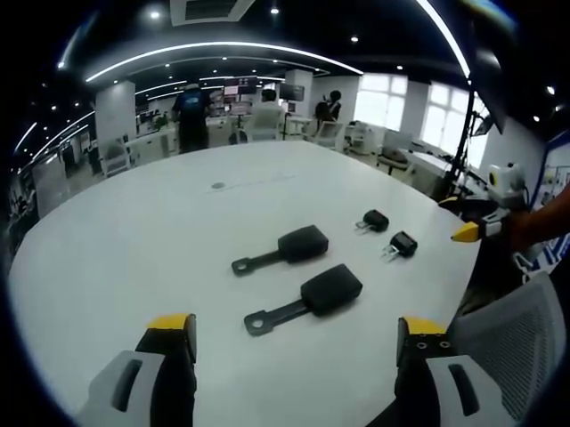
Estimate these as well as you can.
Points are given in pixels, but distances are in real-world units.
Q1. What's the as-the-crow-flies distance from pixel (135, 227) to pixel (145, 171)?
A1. Best guess: 49.8 cm.

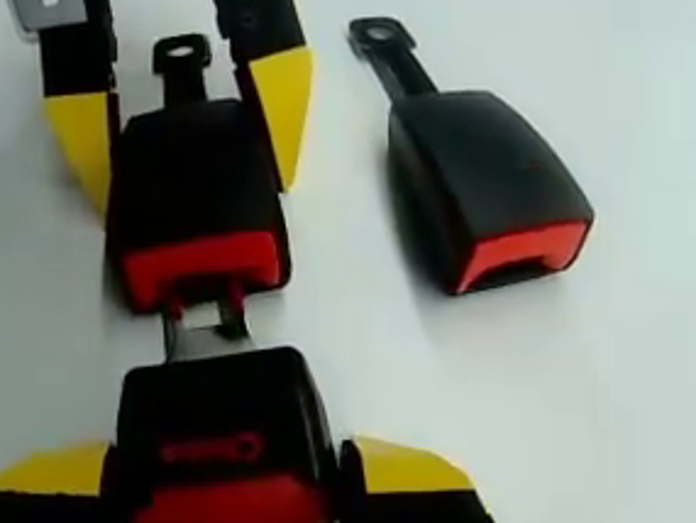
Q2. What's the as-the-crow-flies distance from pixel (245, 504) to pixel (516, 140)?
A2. Best guess: 13.9 cm.

